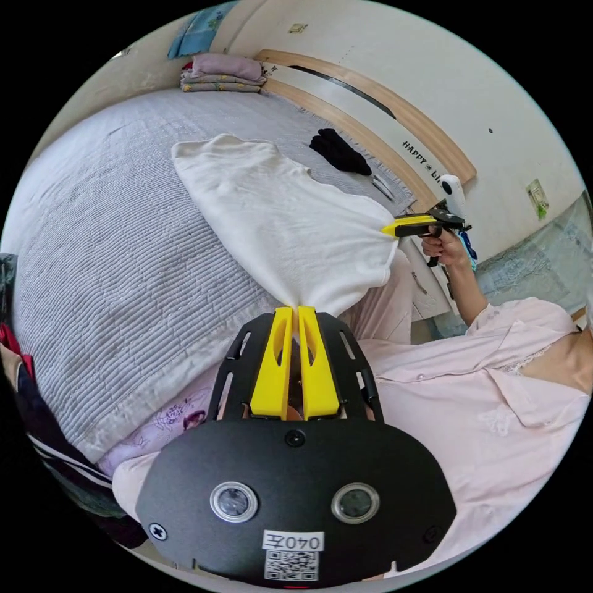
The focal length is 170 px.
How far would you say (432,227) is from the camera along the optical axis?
229mm
